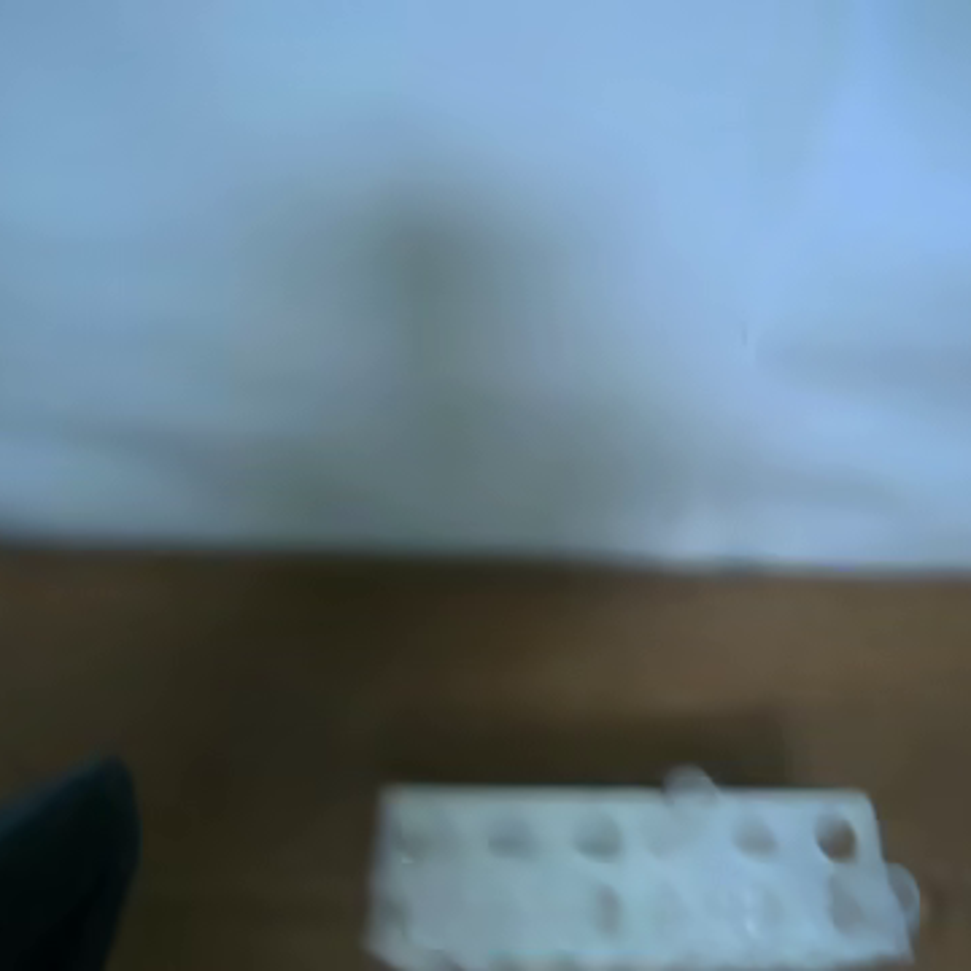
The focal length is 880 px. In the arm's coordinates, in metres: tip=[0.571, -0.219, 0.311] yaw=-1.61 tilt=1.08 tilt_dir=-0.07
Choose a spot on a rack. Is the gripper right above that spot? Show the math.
Rack: pixel (629, 877)
Going straight down, the gripper lands: below the image
Gap right in the image ≈ 0.040 m
Gap up in the image ≈ 0.039 m
Image right, in the arm's axes = (cos(yaw), sin(yaw)) = (cos(-1.61), sin(-1.61)) = (-0.039, -0.999)
Image up, in the arm's axes = (-sin(yaw), cos(yaw)) = (0.999, -0.039)
Move = gap right · image right + gap up · image up = 0.040 · (-0.039, -0.999) + 0.039 · (0.999, -0.039) = (0.037, -0.041) m
Goal = tip + move = (0.571, -0.219) + (0.037, -0.041) = (0.608, -0.260) m
Distance to move = √(0.037² + (-0.041)²) = 0.055 m
Lined up (within 0.02 m)? 0.055 ≥ 0.02, so no
